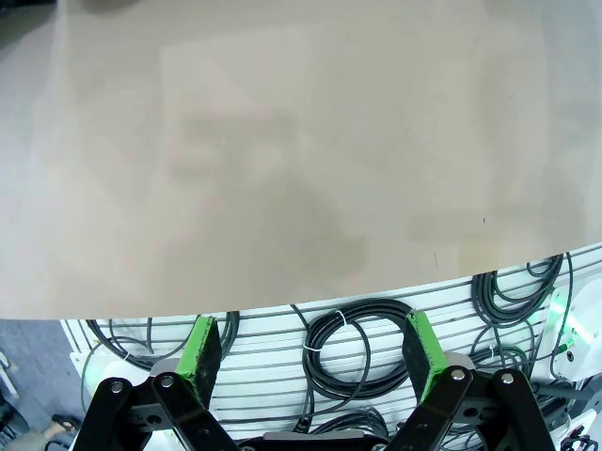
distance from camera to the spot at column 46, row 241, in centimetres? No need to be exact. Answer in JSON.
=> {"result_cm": 25}
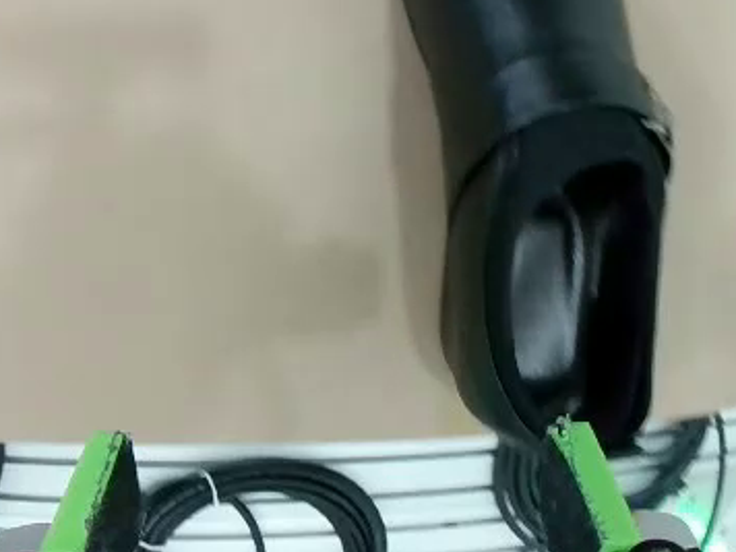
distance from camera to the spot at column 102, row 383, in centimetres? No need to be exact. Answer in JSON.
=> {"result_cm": 30}
